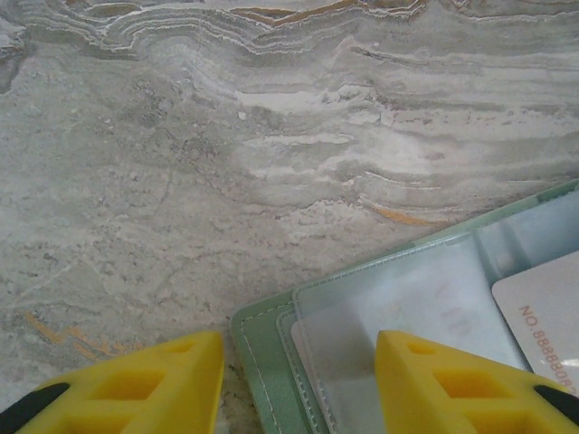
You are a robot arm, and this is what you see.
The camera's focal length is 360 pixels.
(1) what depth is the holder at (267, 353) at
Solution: 95mm
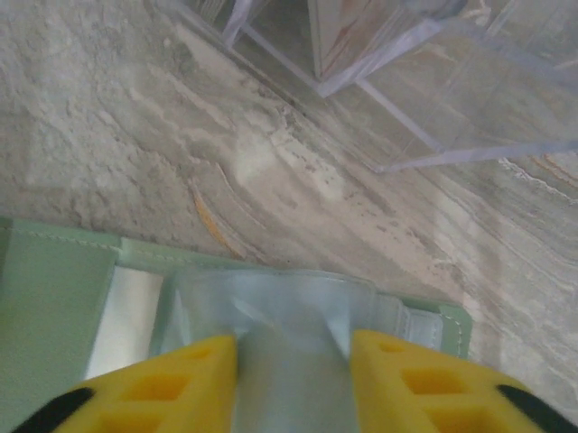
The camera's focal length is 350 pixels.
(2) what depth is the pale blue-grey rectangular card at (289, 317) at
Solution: 94mm
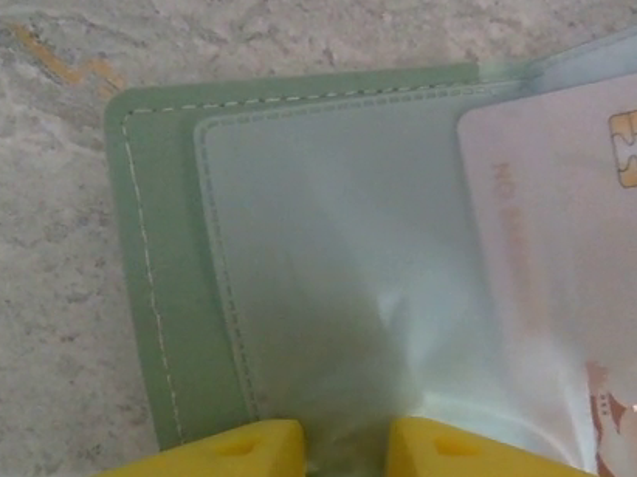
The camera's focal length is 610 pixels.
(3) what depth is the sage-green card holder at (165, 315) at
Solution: 94mm
